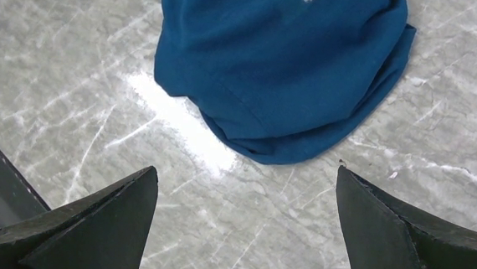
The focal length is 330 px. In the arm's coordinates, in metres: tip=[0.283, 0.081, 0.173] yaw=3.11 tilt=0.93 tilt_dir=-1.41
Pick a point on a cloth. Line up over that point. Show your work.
Cloth: at (286, 38)
Going straight down, the gripper lands at: (296, 160)
Gap right in the picture ≈ 0.002 m
Gap up in the picture ≈ 0.093 m
Picture right, in the arm's axes = (cos(yaw), sin(yaw)) = (cos(3.11), sin(3.11)) = (-1.000, 0.032)
Picture up, in the arm's axes = (-sin(yaw), cos(yaw)) = (-0.032, -1.000)
Move = gap right * picture right + gap up * picture up = 0.002 * (-1.000, 0.032) + 0.093 * (-0.032, -1.000) = (-0.005, -0.093) m
New position = tip + move = (0.283, 0.081) + (-0.005, -0.093) = (0.278, -0.012) m
Length of the move = sqrt((-0.005)^2 + (-0.093)^2) = 0.093 m
Lined up to begin with (within 0.02 m)? 0.093 >= 0.02, so no
